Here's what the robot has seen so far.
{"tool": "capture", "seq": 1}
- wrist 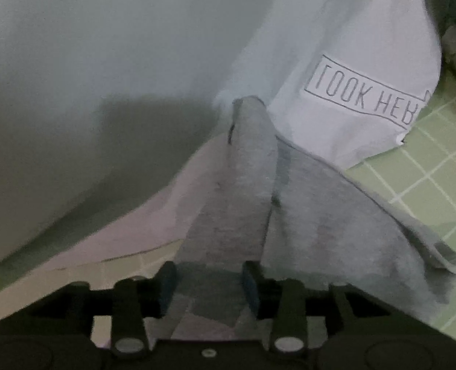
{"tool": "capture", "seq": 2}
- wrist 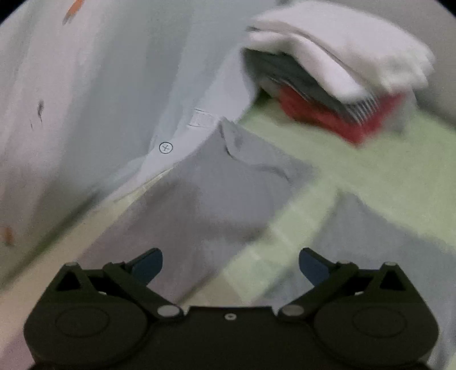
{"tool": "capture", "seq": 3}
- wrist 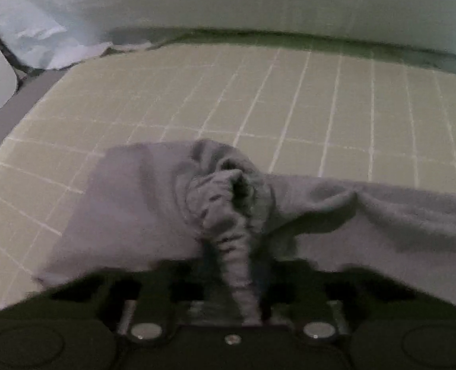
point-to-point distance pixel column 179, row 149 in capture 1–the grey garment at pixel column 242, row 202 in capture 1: 7 cm.
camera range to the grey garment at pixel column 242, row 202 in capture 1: 15 cm.
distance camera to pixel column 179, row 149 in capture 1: 20 cm.
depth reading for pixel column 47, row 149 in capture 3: 37 cm.
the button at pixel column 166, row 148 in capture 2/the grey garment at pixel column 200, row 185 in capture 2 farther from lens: The button.
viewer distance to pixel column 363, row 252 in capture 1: 14 cm.
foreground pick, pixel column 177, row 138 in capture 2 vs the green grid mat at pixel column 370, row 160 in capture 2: The green grid mat at pixel column 370, row 160 in capture 2.
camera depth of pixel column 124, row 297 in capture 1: 8 cm.
